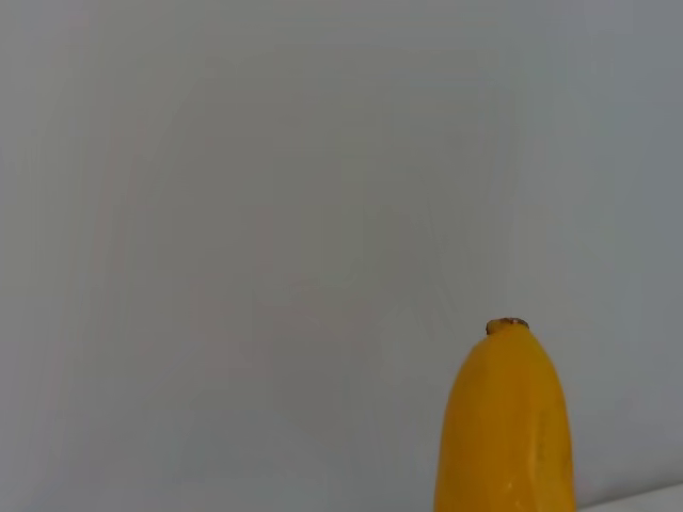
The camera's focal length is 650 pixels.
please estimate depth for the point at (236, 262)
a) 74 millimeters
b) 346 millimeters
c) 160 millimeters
b

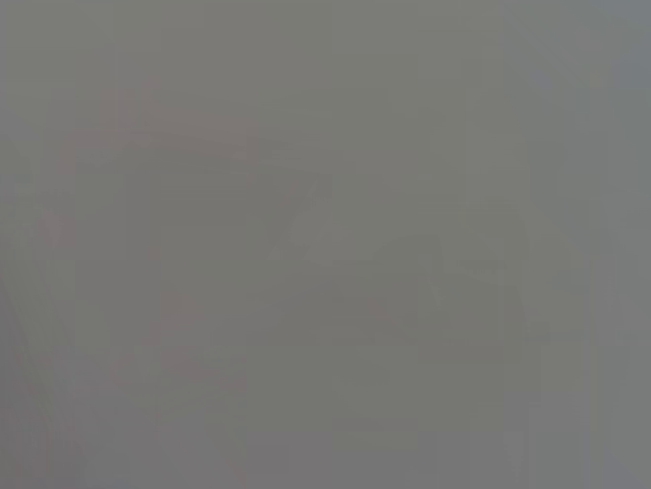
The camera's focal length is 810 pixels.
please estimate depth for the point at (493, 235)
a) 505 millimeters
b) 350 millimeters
b

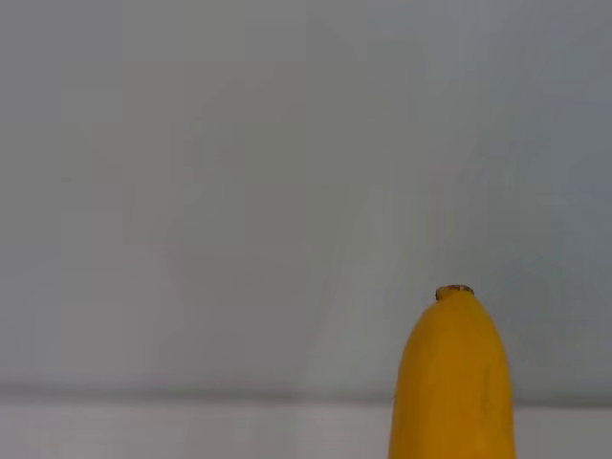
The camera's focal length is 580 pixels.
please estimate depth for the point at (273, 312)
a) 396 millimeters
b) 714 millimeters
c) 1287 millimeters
a

